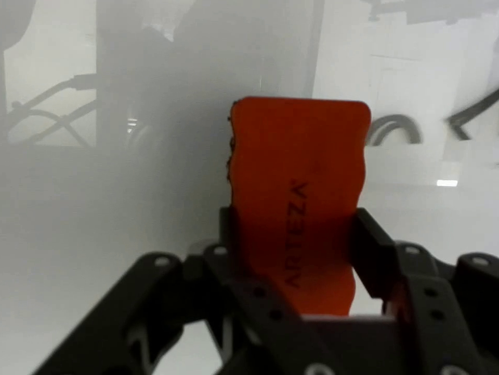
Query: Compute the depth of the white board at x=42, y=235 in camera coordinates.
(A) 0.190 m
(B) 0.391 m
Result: A
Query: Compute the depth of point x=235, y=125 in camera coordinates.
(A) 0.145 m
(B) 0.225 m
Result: A
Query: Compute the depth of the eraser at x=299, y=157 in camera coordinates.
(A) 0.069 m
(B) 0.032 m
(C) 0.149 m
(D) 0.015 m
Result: C
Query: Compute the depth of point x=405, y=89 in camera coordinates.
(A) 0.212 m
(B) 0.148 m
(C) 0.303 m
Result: A
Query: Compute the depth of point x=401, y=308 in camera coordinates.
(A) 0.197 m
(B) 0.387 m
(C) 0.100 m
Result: C
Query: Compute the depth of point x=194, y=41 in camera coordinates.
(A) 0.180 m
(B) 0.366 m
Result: A
